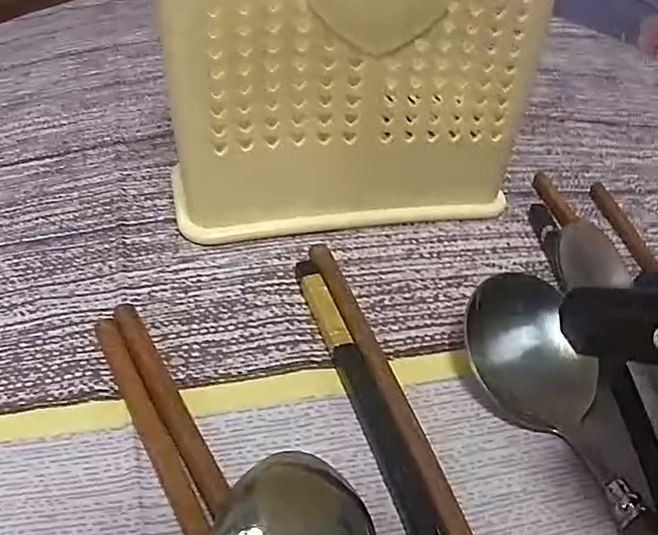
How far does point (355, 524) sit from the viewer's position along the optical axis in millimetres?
129

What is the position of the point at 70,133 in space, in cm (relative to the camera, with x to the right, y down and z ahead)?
(-13.1, -7.5, 29.8)

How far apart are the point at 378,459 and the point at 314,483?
0.075ft

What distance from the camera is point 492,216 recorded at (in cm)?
25.0

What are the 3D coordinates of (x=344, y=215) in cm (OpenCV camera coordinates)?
(0.6, -2.0, 23.3)

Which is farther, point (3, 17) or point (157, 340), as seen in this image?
point (3, 17)

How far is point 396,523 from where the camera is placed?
14.0cm

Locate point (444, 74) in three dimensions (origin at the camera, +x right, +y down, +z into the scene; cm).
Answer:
(4.0, -6.8, 20.6)

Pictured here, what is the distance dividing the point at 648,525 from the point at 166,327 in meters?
0.153

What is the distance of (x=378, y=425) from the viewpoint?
15.9cm

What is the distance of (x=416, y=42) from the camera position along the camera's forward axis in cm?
19.5

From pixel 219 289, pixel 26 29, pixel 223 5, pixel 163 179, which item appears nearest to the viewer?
pixel 223 5

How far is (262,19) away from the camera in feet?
0.578

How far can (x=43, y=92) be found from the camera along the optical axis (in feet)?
1.134

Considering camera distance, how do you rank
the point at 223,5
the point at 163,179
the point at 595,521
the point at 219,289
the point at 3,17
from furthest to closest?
the point at 3,17 > the point at 163,179 > the point at 219,289 > the point at 223,5 > the point at 595,521

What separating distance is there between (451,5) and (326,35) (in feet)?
0.140

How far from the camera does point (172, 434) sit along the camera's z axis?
0.152 meters

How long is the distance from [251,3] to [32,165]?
6.19 inches

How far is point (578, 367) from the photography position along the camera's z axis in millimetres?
167

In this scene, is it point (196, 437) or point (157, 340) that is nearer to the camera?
point (196, 437)

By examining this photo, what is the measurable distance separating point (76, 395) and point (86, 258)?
6.6 cm

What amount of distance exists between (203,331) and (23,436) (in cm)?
6.4

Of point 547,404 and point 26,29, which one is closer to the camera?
point 547,404
